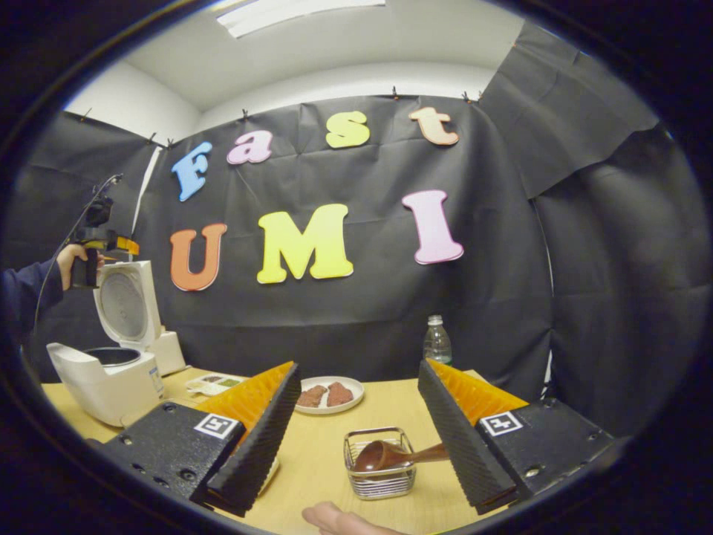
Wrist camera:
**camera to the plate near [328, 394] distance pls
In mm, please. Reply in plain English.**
Estimated at 519 millimeters.

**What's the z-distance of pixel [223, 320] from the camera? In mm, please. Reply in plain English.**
Its depth is about 792 millimeters.

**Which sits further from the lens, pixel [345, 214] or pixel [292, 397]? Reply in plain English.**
The farther one is pixel [345, 214].

